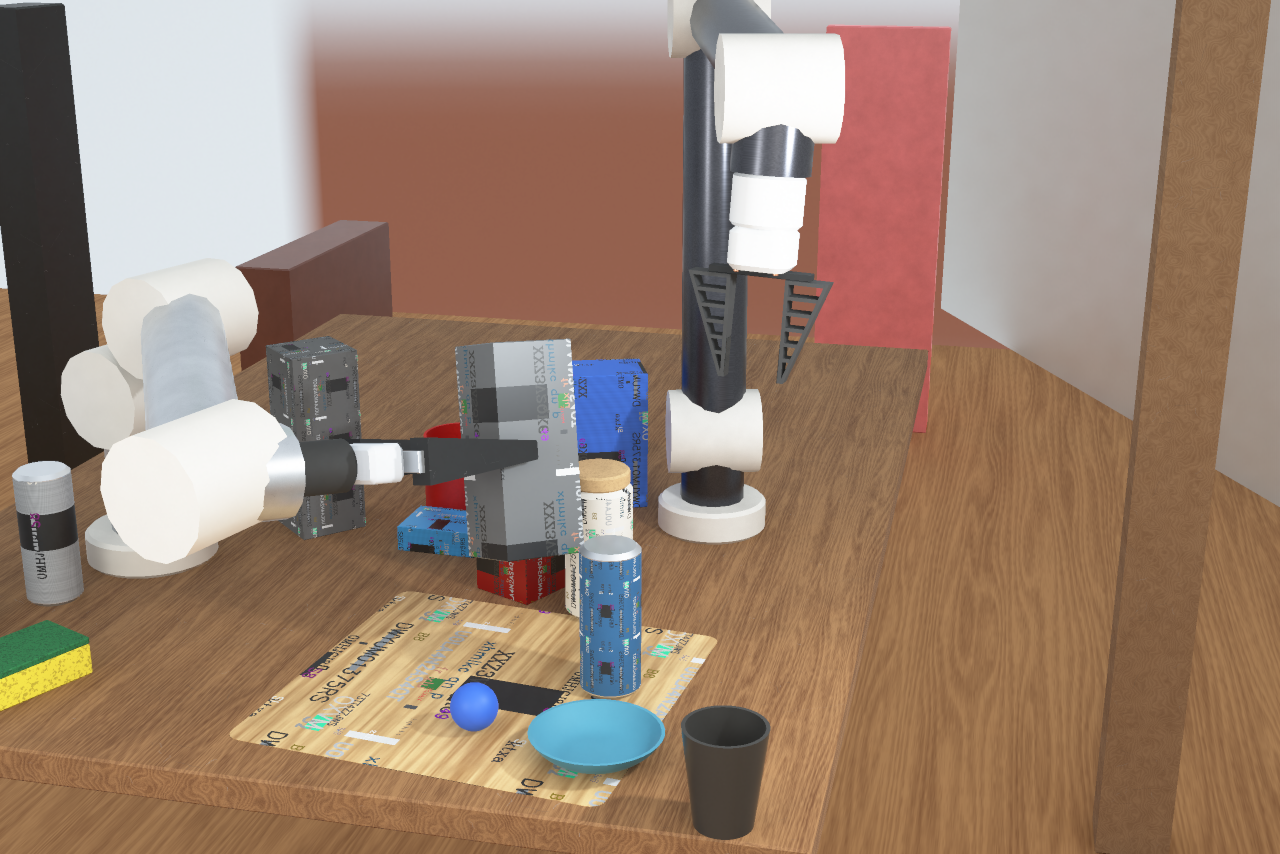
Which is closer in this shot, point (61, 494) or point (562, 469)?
point (562, 469)

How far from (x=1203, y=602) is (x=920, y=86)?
1699mm

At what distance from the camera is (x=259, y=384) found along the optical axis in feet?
7.542

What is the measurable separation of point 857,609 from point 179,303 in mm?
708

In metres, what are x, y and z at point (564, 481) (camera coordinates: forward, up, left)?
(1.416, -0.048, 0.066)

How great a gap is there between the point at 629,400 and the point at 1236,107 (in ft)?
3.557

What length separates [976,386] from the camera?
534.0 centimetres

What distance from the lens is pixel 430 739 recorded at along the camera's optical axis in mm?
1314

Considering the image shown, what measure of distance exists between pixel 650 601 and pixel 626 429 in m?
0.277

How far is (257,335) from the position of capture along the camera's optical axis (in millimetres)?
4287

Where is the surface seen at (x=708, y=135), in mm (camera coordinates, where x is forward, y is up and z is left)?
(1636, 296, -70)

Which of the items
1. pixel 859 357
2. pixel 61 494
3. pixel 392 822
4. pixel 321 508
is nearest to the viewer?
pixel 392 822

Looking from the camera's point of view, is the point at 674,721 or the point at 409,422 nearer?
the point at 674,721

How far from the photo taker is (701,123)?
1.637 meters

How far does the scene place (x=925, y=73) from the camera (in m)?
4.541

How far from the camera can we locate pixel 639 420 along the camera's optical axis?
179.8cm

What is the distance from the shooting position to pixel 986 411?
507.2 centimetres

